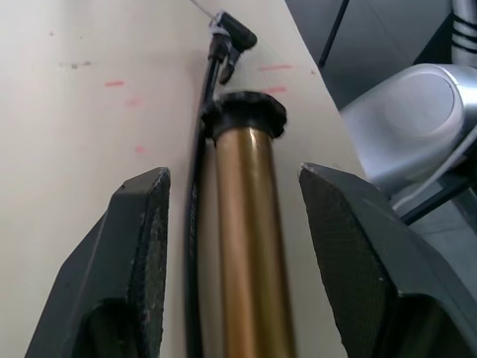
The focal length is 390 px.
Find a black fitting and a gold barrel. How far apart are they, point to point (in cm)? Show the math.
Black fitting: at (256, 110), depth: about 19.5 cm
Gold barrel: at (250, 225), depth: about 16.5 cm
Difference in the image plane: about 5.1 cm
Depth difference = 19.5 - 16.5 = 3.0 cm
Distance = sqrt(difference in the image plane^2 + depth difference^2) = sqrt(5.1^2 + 3.0^2) = 5.9 cm
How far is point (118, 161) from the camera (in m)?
0.21
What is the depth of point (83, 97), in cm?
24.2
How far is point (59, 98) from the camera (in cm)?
24.1
